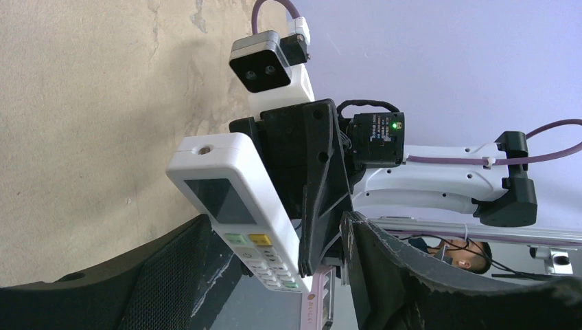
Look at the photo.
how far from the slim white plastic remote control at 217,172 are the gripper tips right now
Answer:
Approx. 1.8 in.
